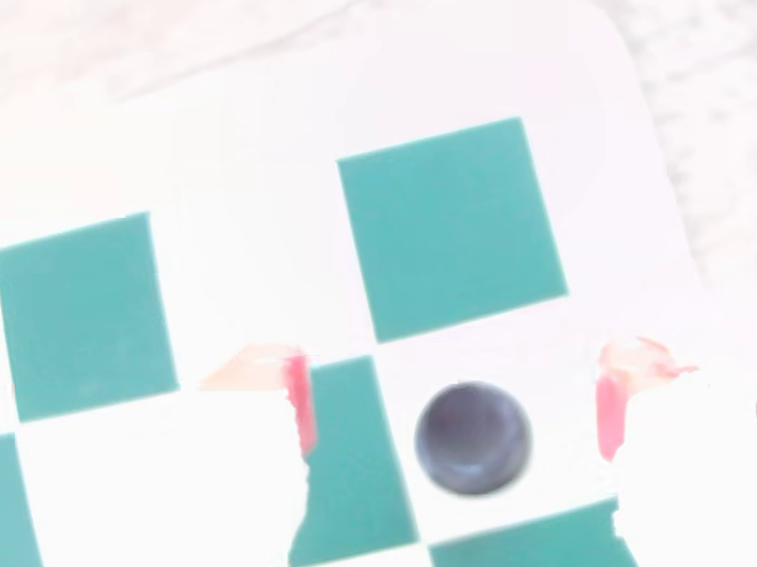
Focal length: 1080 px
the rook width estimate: 0.02 m.
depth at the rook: 0.17 m.
